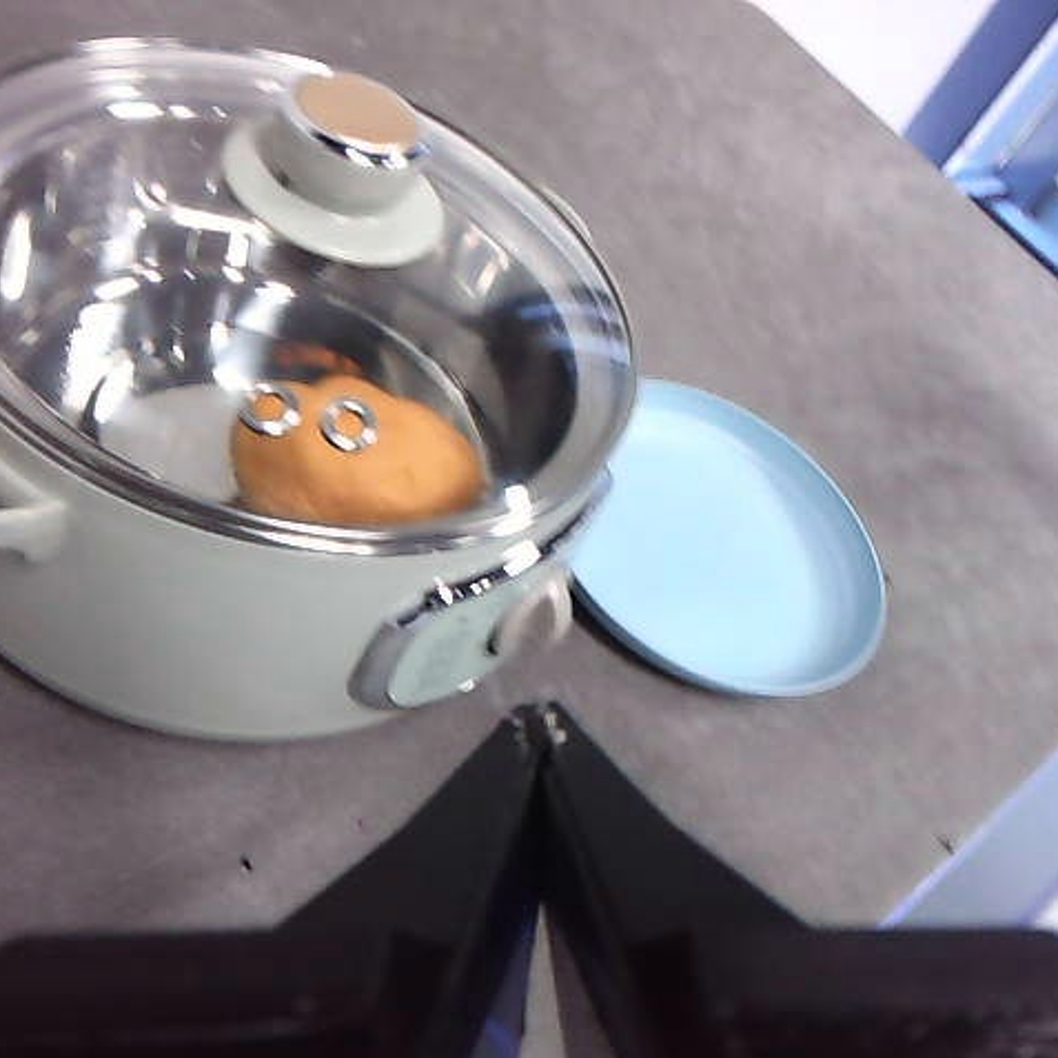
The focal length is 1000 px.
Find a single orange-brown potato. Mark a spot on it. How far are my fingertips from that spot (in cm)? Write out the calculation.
Where the fingertips would meet: at (537, 736), depth ≈ 13.3 cm
Single orange-brown potato: at (355, 458), depth ≈ 34.3 cm
Ahead = object depth − fingertip depth = 34.3 − 13.3 = 21.0 cm
Right of the fingertips ≈ -6.2 cm
Down from the fingertips ≈ -5.3 cm
Distance = √(ahead² + right² + down²) = √(21.0² + (-6.2)² + (-5.3)²) = 22.5 cm
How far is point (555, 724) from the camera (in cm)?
12.7
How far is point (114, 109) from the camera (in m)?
0.36
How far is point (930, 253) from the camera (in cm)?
88.1
